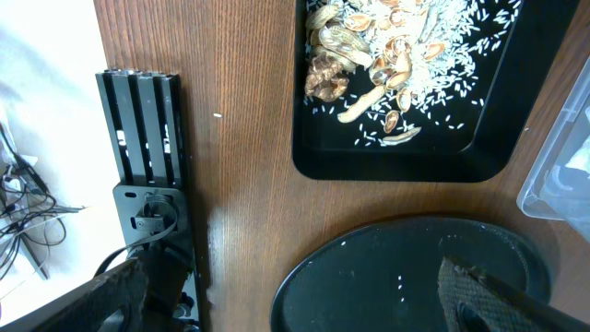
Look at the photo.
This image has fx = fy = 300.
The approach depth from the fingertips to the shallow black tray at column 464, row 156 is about 0.20m.
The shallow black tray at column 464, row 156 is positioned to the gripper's right.
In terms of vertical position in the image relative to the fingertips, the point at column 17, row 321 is further down.
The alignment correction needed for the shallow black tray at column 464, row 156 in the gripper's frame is 0.17m to the right and 0.05m down.
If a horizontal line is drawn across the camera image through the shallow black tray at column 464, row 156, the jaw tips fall below it.
